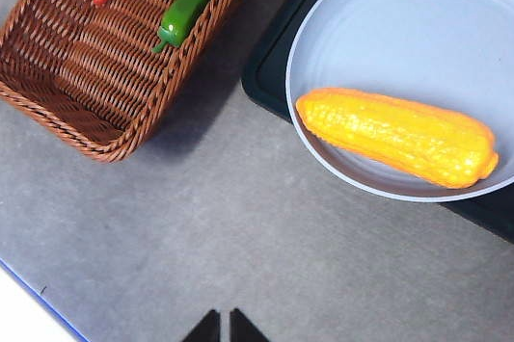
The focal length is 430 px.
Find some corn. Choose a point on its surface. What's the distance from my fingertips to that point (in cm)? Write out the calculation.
Where the fingertips would meet: at (226, 321), depth ≈ 12.3 cm
Corn: at (397, 136), depth ≈ 28.3 cm
Forward = object depth - fingertip depth = 28.3 - 12.3 = 16.0 cm
Right of the fingertips ≈ 11.3 cm
Down from the fingertips ≈ -8.2 cm
Total distance = sqrt(forward^2 + right^2 + down^2) = sqrt(16.0^2 + 11.3^2 + (-8.2)^2) = 21.2 cm
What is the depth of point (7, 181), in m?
0.451
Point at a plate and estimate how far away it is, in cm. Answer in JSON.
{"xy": [408, 37], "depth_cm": 33.7}
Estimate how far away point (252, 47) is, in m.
0.387
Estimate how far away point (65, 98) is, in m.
0.423
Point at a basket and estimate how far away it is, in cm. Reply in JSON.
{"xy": [100, 84], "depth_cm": 42.2}
